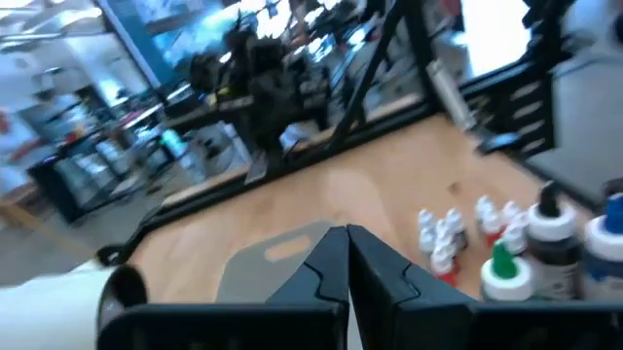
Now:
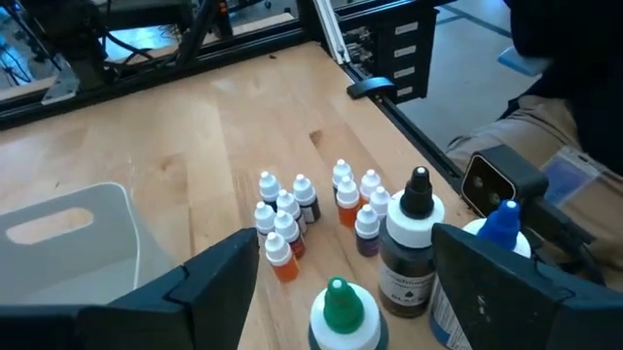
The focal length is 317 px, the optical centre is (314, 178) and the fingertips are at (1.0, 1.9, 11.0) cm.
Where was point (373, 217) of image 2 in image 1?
[517, 233]
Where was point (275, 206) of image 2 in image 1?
[435, 232]
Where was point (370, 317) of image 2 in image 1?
[524, 272]
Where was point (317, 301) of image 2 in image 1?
[486, 266]
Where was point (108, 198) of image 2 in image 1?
[323, 229]
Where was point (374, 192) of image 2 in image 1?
[514, 218]
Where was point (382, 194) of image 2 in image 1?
[521, 218]
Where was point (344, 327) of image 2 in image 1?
[507, 274]
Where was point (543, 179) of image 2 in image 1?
out of view
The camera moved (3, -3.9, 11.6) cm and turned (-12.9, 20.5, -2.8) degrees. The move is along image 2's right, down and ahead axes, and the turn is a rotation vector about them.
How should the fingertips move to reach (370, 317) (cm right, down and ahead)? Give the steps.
Match in image 1: (524, 272)
Lens distortion: small
Corrected for the turn = (524, 272) rotated by (12.9, -20.5, 2.8) degrees = (380, 196)
Shift in y = 196 - 317 = -121 px
Pixels from centre = 196 - 178 = 18 px
Depth = (focal length × move down - pixels from centre × move ahead) / shift = (317 × (-3.9) - 18 × 11.6) / (-121) = (-1236.3 - 208.8) / (-121) = -1445.1 / (-121) = 11.9 cm
Right of the camera = (x - centre x) × depth / focal length = (370 - 314) × 11.9 / 317 = 2.1 cm
Down from the camera = (y - centre y) × depth / focal length = (317 - 178) × 11.9 / 317 = 5.2 cm
Offset = (right, down, depth) - fingertips = (2.1, 5.2, 11.9) - (1.0, 1.9, 11.0) = (1.1, 3.3, 0.9) cm
Between the fingers? no
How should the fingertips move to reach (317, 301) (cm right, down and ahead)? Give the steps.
Match in image 1: (486, 266)
Lens distortion: small
Corrected for the turn = (486, 266) rotated by (12.9, -20.5, 2.8) degrees = (353, 191)
Shift in y = 191 - 301 = -110 px
Pixels from centre = 191 - 178 = 13 px
Depth = (focal length × move down - pixels from centre × move ahead) / shift = (317 × (-3.9) - 13 × 11.6) / (-110) = (-1236.3 - 150.8) / (-110) = -1387.1 / (-110) = 12.6 cm
Right of the camera = (x - centre x) × depth / focal length = (317 - 314) × 12.6 / 317 = 0.1 cm
Down from the camera = (y - centre y) × depth / focal length = (301 - 178) × 12.6 / 317 = 4.9 cm
Offset = (right, down, depth) - fingertips = (0.1, 4.9, 12.6) - (1.0, 1.9, 11.0) = (-0.9, 3.0, 1.6) cm
Between the fingers? no
